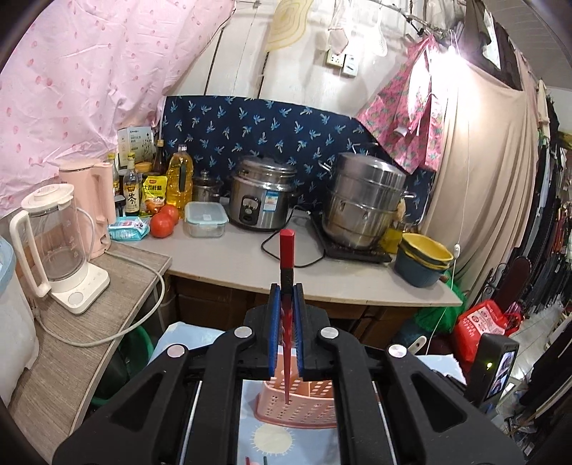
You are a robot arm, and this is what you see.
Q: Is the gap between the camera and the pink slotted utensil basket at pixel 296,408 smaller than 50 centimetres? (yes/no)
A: yes
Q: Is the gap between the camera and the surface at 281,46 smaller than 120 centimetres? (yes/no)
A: yes
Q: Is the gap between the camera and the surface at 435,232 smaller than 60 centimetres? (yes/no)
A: no
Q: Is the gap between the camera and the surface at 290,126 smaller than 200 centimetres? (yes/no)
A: yes
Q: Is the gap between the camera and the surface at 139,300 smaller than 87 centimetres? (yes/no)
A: yes
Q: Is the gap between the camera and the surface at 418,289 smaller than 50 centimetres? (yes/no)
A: no
